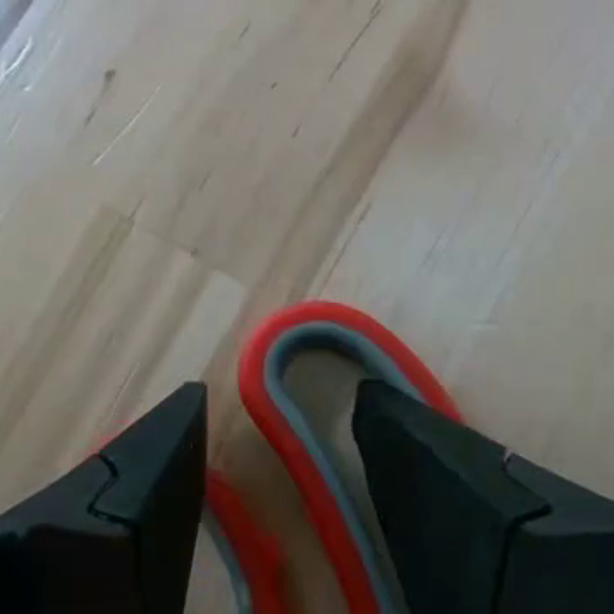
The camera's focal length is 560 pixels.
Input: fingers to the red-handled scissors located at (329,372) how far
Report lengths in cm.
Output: Distance is 1.0cm.
